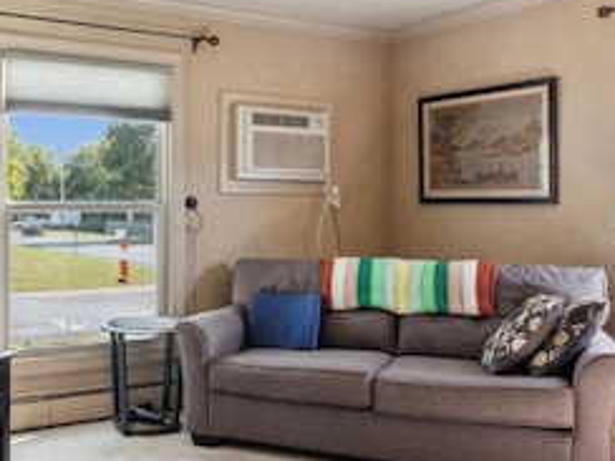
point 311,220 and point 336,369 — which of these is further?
point 311,220

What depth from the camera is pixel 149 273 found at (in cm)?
441

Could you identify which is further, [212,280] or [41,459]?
[212,280]

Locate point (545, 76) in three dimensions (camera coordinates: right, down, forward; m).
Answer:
(1.27, -0.85, 4.36)

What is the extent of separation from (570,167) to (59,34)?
112 inches

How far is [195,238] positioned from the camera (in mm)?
4474

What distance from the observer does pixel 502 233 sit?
4.63 metres

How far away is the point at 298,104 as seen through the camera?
192 inches

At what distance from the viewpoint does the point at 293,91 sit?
4.86 m

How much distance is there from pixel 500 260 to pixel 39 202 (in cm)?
266

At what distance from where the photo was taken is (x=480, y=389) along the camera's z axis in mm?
3347

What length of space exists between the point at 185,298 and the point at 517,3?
254 centimetres

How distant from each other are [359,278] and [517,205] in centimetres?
103

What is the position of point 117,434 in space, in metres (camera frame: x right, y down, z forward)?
(-0.99, 1.05, 3.87)

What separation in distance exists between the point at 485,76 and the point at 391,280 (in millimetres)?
1413

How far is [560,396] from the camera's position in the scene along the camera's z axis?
128 inches

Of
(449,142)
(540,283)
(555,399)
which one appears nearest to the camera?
(555,399)

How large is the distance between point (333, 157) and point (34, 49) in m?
2.07

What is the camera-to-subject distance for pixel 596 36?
4.13m

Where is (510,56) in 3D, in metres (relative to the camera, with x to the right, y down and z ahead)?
(1.14, -1.01, 4.55)

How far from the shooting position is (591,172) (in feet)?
13.8

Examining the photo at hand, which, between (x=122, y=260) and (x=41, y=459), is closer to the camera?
(x=41, y=459)

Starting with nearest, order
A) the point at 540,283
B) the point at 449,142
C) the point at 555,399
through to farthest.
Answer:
the point at 555,399
the point at 540,283
the point at 449,142
